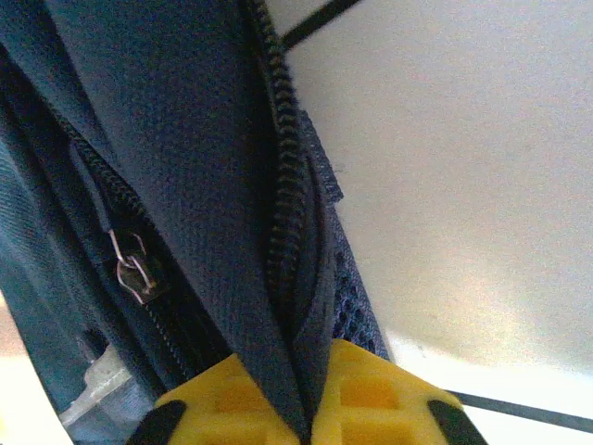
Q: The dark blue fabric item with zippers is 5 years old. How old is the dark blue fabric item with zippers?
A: The dark blue fabric item is 5 years old.
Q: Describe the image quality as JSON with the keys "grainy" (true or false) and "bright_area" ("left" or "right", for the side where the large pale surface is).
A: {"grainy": true, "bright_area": "right"}
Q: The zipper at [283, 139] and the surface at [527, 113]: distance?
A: Approximately 0.044 m.
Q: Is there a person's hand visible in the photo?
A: No, there isn't.
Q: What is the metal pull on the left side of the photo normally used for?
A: Opening and closing a zipper
